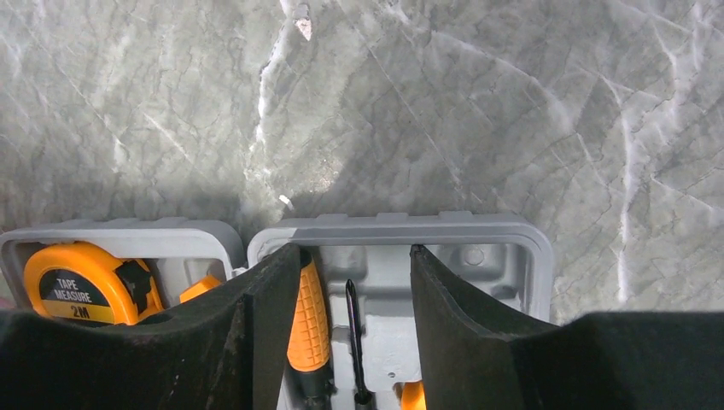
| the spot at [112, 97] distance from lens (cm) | 16.6 |
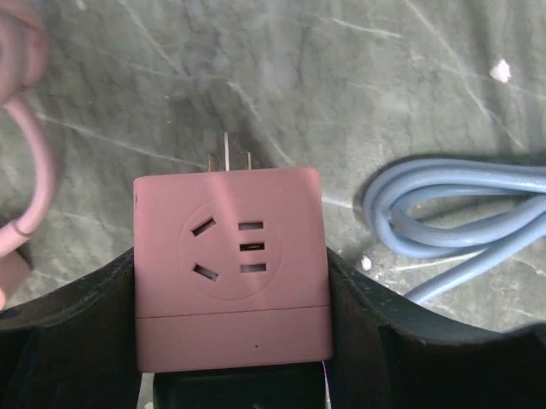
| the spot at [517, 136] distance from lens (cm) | 17.9 |
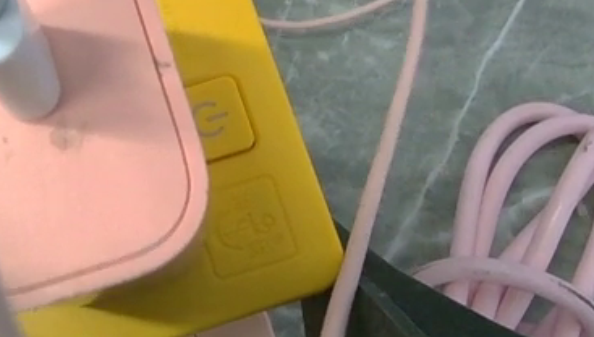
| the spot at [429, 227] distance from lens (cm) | 26.2 |
